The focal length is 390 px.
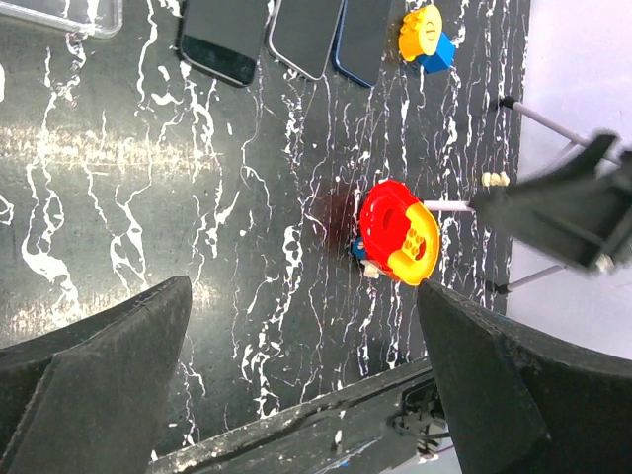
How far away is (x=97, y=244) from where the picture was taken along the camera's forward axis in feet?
0.936

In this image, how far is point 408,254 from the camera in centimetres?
46.5

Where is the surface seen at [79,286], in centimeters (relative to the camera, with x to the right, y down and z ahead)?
(-16.7, 3.4, 28.0)

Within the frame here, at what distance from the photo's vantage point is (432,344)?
133 millimetres

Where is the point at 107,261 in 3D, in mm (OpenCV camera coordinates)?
(-153, 16, 291)

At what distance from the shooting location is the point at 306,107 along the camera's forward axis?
40.2 centimetres

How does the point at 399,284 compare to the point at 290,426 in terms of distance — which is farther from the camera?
the point at 399,284

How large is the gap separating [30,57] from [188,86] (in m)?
0.108

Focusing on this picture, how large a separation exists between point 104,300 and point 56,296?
32 millimetres

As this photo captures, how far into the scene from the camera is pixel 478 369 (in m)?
0.097

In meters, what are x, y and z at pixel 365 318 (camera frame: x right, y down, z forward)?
(0.073, 0.100, 0.496)

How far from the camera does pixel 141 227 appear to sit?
305 millimetres

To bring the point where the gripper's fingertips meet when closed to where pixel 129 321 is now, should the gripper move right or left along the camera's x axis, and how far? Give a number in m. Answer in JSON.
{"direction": "left", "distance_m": 0.044}

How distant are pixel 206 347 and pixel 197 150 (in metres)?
0.176

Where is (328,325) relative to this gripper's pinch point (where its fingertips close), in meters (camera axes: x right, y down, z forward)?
(0.025, 0.081, 0.303)

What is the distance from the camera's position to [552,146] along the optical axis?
29.36 inches

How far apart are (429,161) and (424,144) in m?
0.026

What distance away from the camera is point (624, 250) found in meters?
0.255

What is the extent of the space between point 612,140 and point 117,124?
15.09 inches

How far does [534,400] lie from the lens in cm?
7.3

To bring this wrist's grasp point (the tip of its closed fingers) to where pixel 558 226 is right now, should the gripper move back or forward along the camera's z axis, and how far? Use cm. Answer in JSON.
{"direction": "forward", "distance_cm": 11.6}

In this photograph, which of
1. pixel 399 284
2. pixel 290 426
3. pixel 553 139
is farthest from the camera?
pixel 553 139

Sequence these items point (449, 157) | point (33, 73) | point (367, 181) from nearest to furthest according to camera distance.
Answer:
point (33, 73)
point (367, 181)
point (449, 157)

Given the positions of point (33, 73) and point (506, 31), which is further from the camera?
point (506, 31)

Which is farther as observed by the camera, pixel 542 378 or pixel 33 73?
pixel 33 73

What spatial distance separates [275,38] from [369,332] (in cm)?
36.0

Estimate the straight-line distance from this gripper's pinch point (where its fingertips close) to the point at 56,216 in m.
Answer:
0.212
